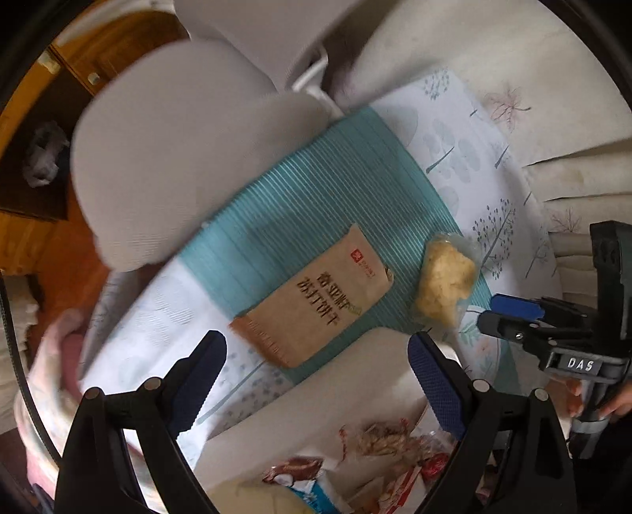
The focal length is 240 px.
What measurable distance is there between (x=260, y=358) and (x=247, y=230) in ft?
0.32

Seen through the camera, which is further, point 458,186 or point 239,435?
point 458,186

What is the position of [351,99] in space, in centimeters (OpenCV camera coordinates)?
(4.5, -20.0, 23.6)

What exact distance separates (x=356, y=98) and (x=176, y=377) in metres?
0.31

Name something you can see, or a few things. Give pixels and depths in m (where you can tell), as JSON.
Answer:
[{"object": "brown paper snack packet", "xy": [316, 307], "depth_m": 0.177}, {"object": "tablecloth", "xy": [316, 206], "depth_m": 0.180}, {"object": "white bin", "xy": [328, 392], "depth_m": 0.151}, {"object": "grey office chair", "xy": [178, 150]}]

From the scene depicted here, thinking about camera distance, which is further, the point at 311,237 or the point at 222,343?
the point at 311,237

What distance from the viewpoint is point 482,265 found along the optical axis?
0.22 metres

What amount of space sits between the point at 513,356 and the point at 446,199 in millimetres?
254

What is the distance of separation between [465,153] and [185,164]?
0.891ft

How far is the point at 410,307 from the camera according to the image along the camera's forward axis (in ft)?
0.66

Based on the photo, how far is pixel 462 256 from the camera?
21.0cm

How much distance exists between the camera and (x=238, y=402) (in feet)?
0.57

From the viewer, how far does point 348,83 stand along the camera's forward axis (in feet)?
0.76

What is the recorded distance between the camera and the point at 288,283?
0.17 meters

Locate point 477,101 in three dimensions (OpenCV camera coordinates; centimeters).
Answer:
(22.0, -22.4, 21.3)

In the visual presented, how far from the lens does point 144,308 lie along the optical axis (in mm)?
157

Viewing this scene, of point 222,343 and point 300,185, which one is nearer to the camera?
point 222,343

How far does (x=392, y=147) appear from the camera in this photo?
19.0 centimetres
